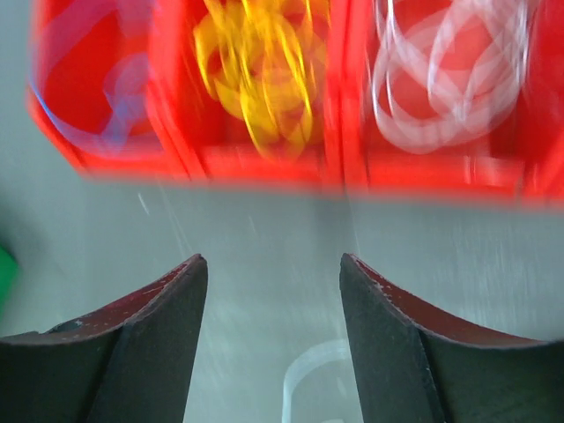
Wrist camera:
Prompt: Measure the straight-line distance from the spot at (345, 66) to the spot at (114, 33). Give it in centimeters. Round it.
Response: The actual distance between the spot at (345, 66) and the spot at (114, 33) is close to 25 centimeters.

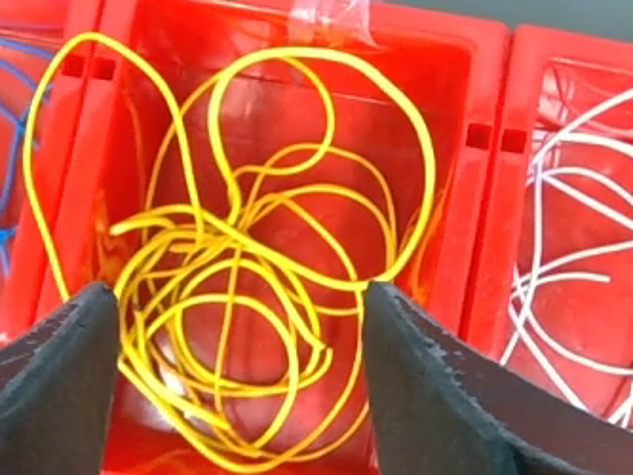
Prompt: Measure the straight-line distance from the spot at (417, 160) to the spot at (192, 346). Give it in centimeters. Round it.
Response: The actual distance between the spot at (417, 160) and the spot at (192, 346) is close to 11 centimeters.

